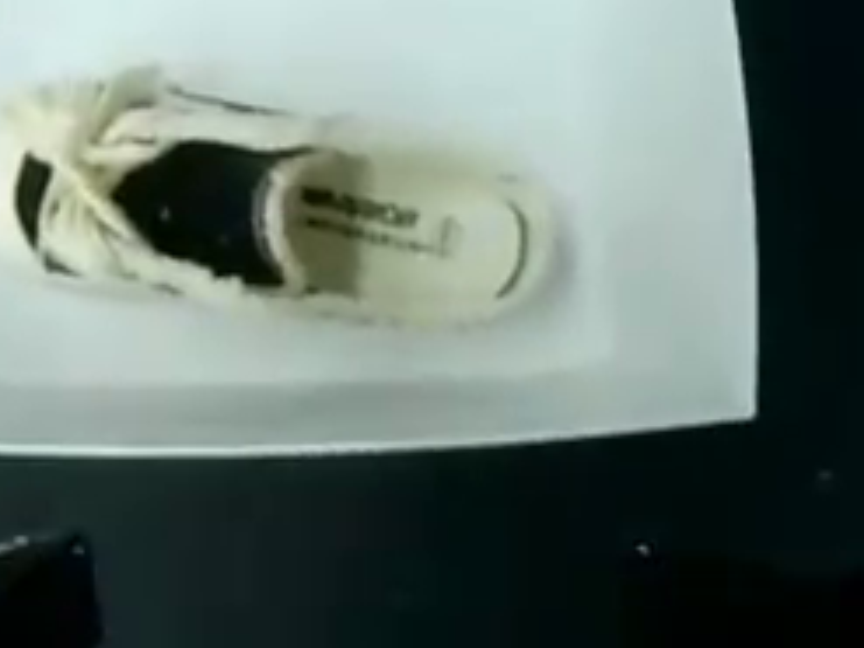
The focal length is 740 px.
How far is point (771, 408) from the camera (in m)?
0.346
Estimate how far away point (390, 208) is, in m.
0.317
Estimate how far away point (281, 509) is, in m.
0.344
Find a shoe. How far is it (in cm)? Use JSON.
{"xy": [131, 180], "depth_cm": 27.5}
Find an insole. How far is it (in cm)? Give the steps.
Pixel: (393, 232)
Endpoints: (409, 159), (409, 306)
Span in pixels = 306 - 159 = 147 px
True span ≈ 6.3 cm
Depth = focal length · true span / span in pixels = 740 · 6.3 / 147 = 31.7 cm
